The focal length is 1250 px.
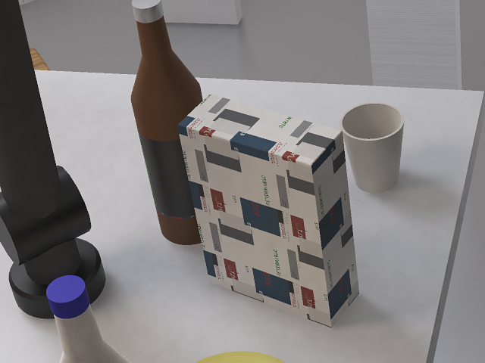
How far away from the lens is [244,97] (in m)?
1.636

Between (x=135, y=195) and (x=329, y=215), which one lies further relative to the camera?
(x=135, y=195)

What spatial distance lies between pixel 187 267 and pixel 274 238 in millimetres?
172

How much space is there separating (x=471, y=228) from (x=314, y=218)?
1.616 m

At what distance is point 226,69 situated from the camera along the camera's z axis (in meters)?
3.377

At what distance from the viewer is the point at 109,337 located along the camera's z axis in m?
1.324

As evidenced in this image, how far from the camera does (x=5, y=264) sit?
56.68 inches

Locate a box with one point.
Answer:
(272, 206)

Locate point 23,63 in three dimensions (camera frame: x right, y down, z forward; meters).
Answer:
(-0.203, -0.110, 1.156)

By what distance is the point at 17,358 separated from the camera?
1.319m

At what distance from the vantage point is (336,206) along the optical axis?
1.223m

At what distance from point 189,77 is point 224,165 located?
0.445 ft

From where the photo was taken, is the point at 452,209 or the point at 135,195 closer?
the point at 452,209

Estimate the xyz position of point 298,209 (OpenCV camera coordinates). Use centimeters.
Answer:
(5.5, 2.7, 120.6)

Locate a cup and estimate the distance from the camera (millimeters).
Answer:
(375,153), 1404 millimeters

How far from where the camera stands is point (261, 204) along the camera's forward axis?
48.60 inches

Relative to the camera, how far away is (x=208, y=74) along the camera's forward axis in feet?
11.051

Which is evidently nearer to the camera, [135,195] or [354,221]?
[354,221]

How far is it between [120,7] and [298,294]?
2.537m
